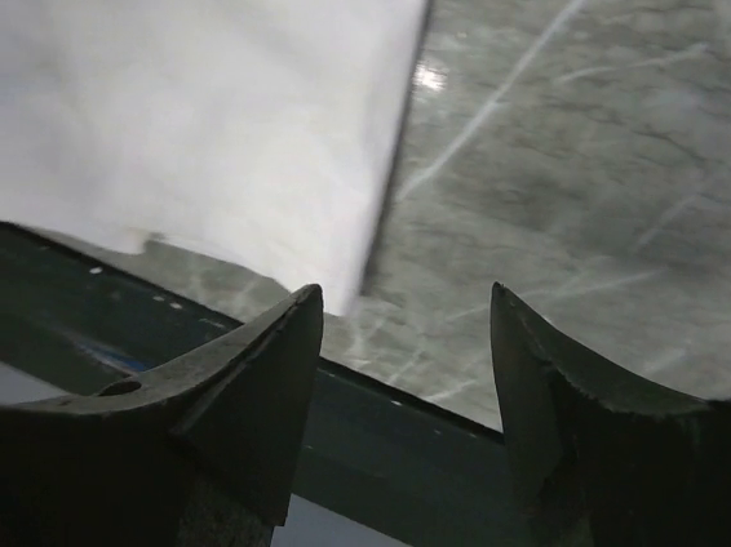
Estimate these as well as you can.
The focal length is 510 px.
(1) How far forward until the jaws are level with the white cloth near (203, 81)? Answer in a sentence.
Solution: For the fingertips to be even with the white cloth near (203, 81), the arm must advance 10.0 cm.
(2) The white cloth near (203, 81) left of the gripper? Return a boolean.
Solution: True
